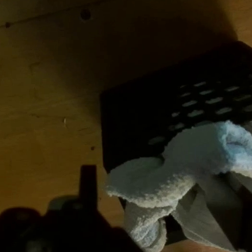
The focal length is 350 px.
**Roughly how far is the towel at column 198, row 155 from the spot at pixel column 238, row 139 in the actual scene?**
approximately 2.3 cm

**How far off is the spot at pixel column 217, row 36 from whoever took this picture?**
approximately 32.6 cm

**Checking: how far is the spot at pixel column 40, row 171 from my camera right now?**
approximately 37.4 cm

